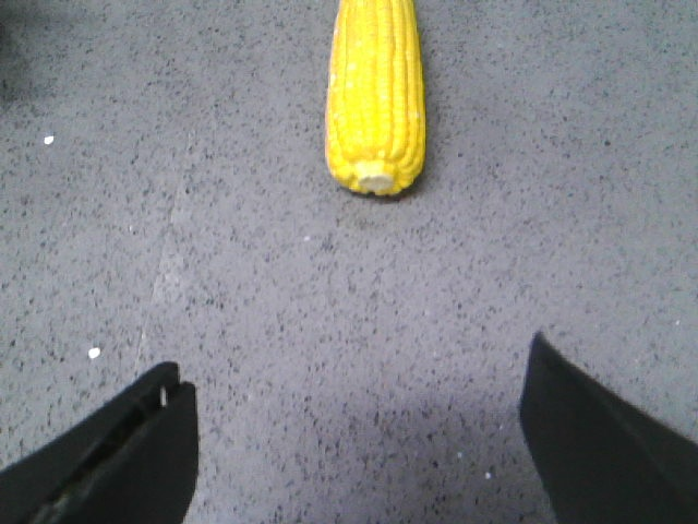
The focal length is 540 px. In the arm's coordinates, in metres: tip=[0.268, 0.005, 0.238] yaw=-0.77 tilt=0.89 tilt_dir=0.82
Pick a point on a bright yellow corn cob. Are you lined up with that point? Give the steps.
Bright yellow corn cob: pixel (376, 94)
Where the gripper would land if it went straight down: (365, 480)
Offset right in the image ~ 0.010 m
Offset up in the image ~ 0.170 m
Image right, in the arm's axes = (cos(yaw), sin(yaw)) = (cos(-0.77), sin(-0.77)) = (0.718, -0.696)
Image up, in the arm's axes = (-sin(yaw), cos(yaw)) = (0.696, 0.718)
Move = offset right * image right + offset up * image up = 0.010 * (0.718, -0.696) + 0.170 * (0.696, 0.718) = (0.126, 0.115) m
New position = tip + move = (0.268, 0.005) + (0.126, 0.115) = (0.394, 0.120) m
Length of the move = sqrt(0.126**2 + 0.115**2) = 0.171 m
Lined up (within 0.02 m)? 0.171 >= 0.02, so no
